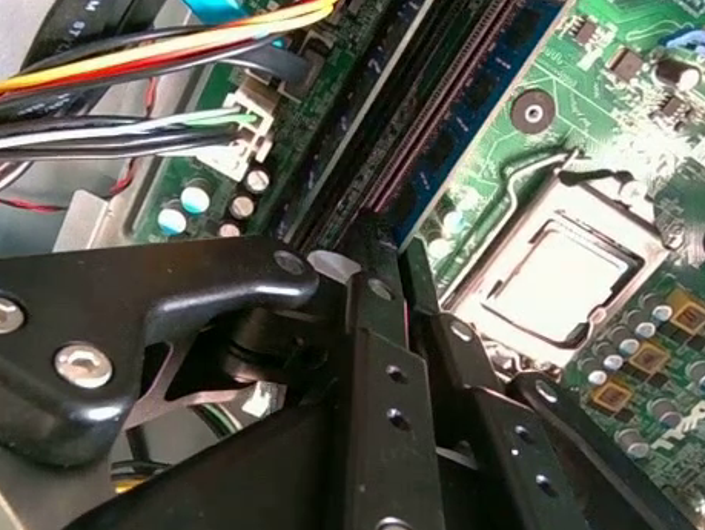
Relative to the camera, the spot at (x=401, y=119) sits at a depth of 0.161 m.
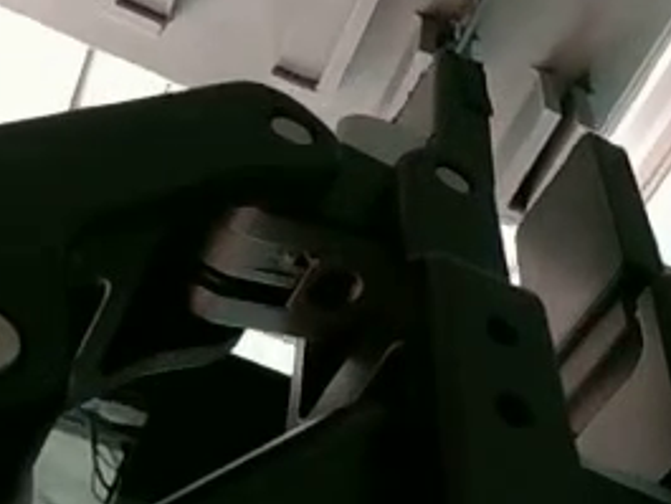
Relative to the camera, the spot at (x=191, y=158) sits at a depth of 0.104 m.
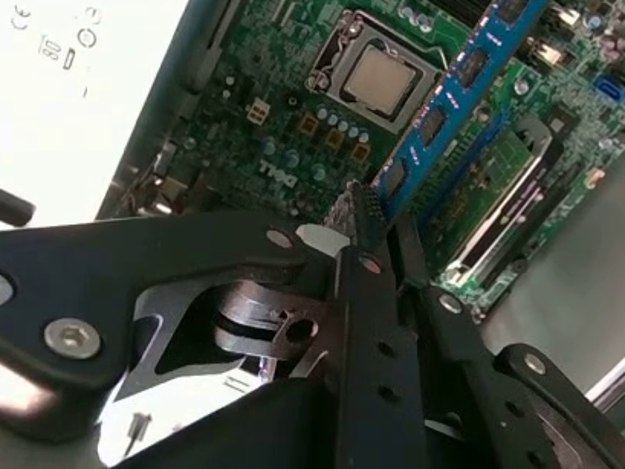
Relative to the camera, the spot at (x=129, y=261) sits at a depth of 0.092 m.
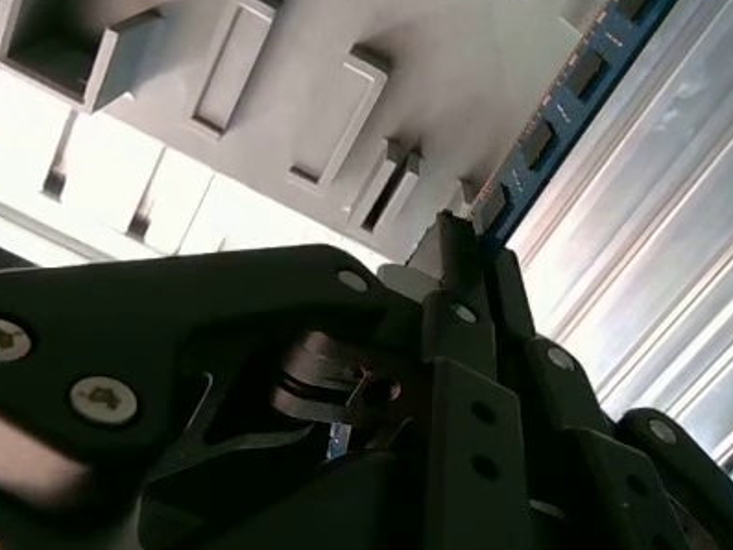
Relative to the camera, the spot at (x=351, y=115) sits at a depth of 0.295 m.
